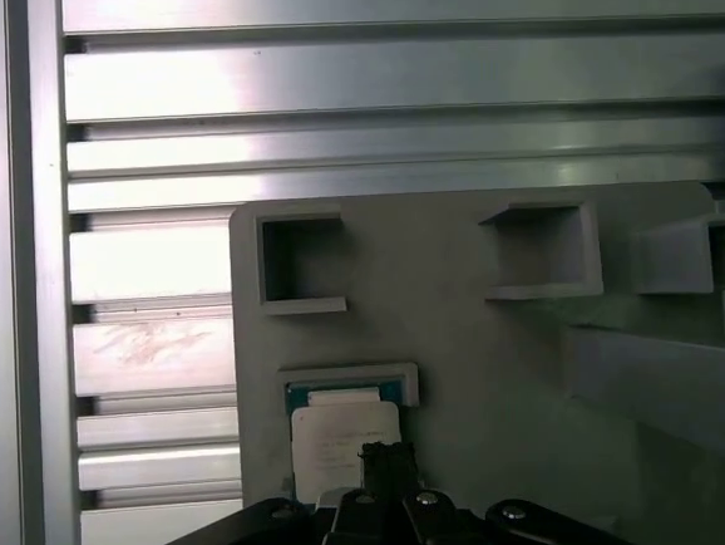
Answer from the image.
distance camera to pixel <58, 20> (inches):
8.5
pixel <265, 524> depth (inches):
3.8
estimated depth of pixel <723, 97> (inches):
9.2
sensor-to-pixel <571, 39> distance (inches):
9.1
